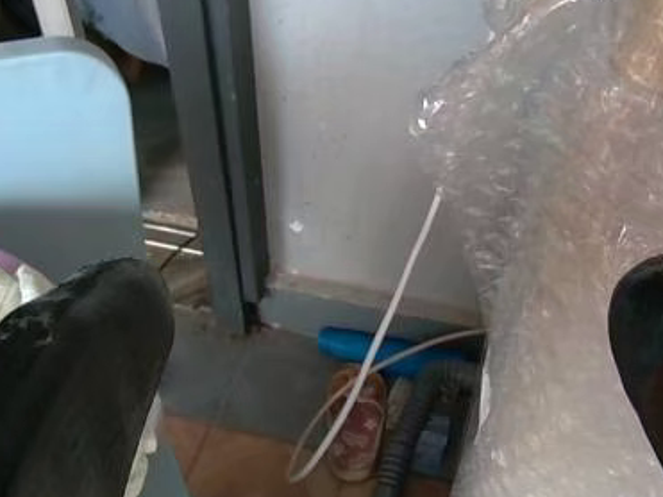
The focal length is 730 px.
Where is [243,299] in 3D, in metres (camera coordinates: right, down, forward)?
(-0.120, 0.070, 0.999)

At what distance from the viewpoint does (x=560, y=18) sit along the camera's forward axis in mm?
157

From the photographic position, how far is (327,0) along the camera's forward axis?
29.65 inches

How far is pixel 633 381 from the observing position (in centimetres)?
9.8

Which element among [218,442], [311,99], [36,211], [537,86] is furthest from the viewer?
[218,442]

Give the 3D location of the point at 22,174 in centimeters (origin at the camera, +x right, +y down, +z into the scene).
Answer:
(-17.9, -4.3, 42.4)

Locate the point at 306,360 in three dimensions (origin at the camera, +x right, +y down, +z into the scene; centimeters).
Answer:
(-3.5, 15.6, 101.4)

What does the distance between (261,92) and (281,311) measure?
32.5cm

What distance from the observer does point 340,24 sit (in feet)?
2.513

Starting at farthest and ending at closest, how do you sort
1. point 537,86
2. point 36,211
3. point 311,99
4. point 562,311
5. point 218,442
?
1. point 218,442
2. point 311,99
3. point 36,211
4. point 562,311
5. point 537,86

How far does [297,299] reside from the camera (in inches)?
39.43

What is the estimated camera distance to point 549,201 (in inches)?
7.38

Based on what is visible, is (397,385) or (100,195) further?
(397,385)

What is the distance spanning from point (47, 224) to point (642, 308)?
409 millimetres

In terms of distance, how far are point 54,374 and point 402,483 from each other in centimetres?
87.4

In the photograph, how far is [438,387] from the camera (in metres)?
0.936

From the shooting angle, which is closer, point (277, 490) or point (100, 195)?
point (100, 195)

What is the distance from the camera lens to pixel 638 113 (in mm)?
155

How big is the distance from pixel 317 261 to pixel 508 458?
740mm

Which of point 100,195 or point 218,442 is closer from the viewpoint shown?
point 100,195

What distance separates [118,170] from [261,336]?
2.030 ft

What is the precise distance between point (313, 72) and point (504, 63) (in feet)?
2.178

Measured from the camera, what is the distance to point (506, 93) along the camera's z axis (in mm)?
175
